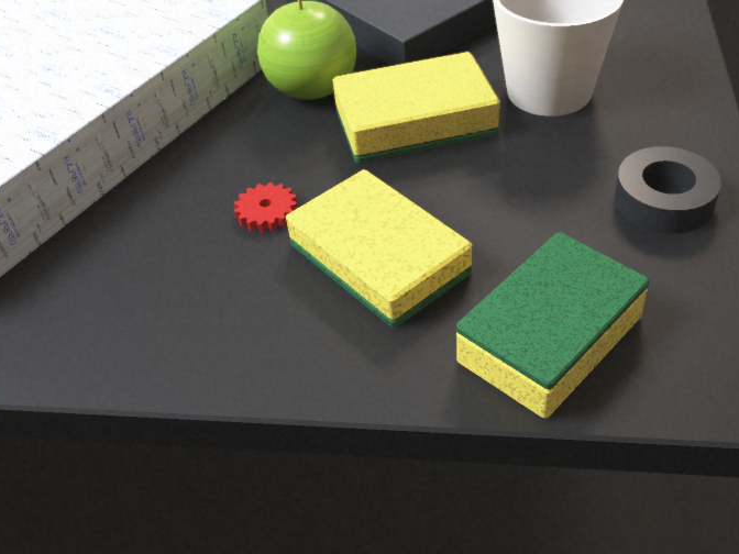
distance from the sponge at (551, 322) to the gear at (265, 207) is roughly 205 millimeters
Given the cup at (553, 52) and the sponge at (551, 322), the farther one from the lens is the cup.
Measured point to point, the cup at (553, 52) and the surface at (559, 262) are 169 millimeters apart.
